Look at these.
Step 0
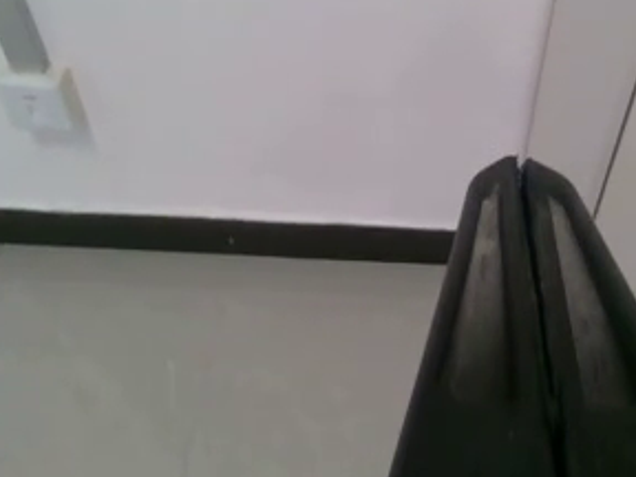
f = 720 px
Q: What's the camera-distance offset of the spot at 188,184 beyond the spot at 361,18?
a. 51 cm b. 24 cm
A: b. 24 cm
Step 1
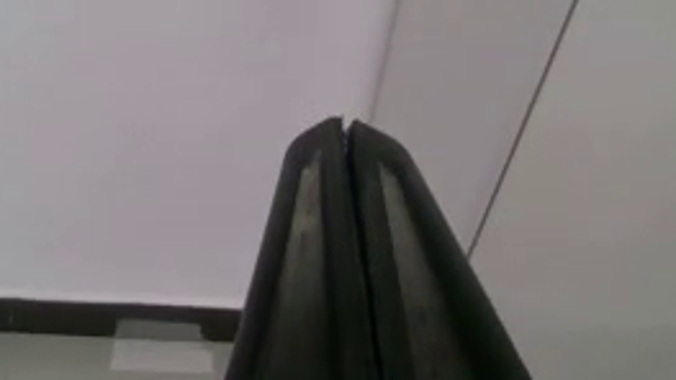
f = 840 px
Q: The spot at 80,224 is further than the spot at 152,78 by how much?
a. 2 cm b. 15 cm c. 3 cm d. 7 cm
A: b. 15 cm
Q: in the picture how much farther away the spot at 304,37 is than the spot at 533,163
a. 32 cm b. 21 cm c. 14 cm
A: a. 32 cm
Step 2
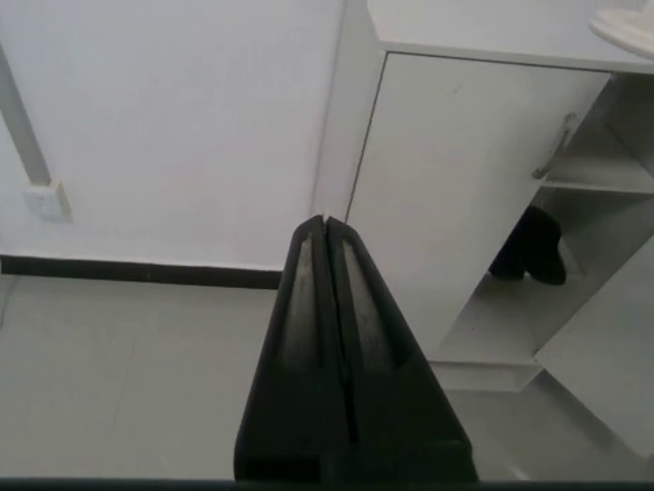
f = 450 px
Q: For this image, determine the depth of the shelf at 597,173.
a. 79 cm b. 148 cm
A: a. 79 cm
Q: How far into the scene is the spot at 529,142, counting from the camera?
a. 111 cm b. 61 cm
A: b. 61 cm
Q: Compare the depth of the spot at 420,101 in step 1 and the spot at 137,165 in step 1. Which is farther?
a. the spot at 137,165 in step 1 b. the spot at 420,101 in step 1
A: a. the spot at 137,165 in step 1
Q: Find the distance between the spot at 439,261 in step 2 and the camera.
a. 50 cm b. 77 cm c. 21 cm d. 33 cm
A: b. 77 cm
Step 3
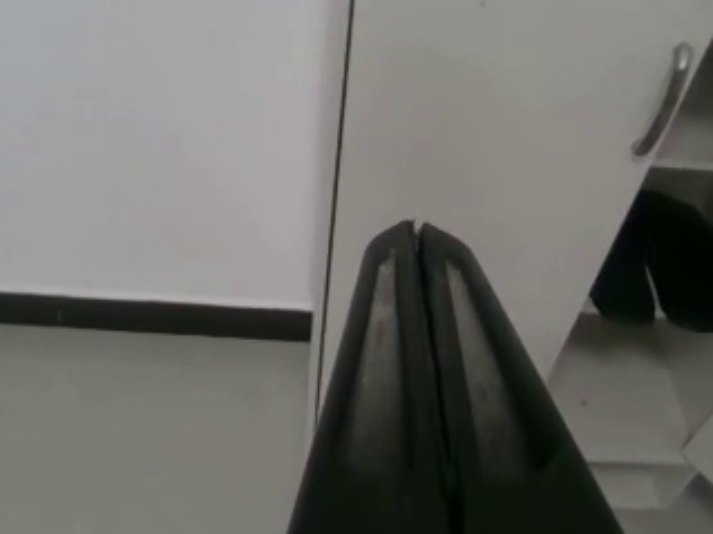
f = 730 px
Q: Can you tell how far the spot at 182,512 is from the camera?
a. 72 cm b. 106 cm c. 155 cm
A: b. 106 cm
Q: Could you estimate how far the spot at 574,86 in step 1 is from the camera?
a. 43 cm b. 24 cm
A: a. 43 cm
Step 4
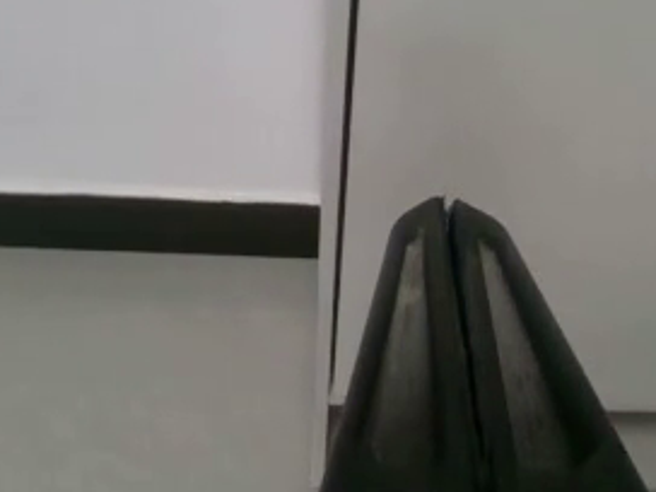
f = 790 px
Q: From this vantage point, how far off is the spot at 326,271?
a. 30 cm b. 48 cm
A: b. 48 cm
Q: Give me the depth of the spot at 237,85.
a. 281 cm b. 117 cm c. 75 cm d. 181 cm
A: c. 75 cm
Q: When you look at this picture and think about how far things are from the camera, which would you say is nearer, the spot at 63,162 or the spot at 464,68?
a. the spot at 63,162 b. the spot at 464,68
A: b. the spot at 464,68
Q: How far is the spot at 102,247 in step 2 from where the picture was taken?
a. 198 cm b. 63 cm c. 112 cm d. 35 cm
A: c. 112 cm
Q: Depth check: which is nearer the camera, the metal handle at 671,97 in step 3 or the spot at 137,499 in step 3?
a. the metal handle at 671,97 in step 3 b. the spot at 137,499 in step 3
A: a. the metal handle at 671,97 in step 3
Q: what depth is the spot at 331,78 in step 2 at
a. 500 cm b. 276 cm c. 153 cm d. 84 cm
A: d. 84 cm
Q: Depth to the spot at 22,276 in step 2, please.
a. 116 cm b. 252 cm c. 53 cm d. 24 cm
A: a. 116 cm
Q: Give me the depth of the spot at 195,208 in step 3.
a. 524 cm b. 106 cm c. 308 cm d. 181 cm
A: b. 106 cm
